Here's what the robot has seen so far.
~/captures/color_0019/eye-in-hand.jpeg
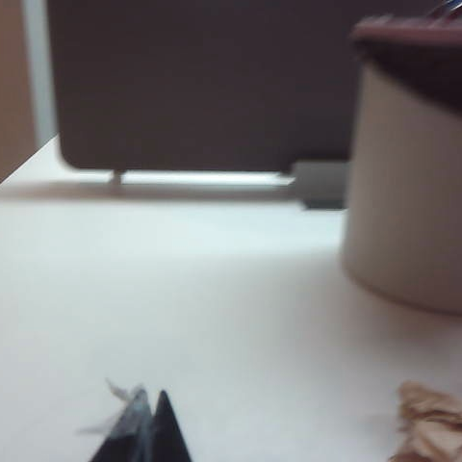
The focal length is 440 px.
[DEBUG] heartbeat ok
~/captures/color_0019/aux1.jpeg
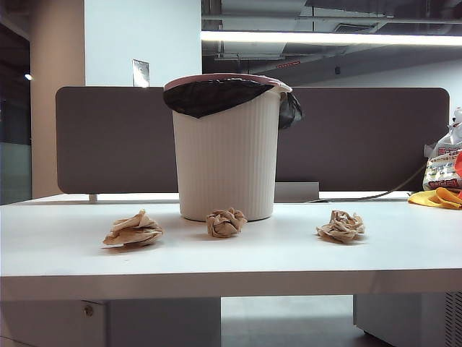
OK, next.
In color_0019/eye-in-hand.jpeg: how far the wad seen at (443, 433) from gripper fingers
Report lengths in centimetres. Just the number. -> 27.5
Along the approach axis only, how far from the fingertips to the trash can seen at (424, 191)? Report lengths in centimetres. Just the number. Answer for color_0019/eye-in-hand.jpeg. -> 30.9
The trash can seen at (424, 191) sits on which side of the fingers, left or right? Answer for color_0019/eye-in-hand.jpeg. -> right
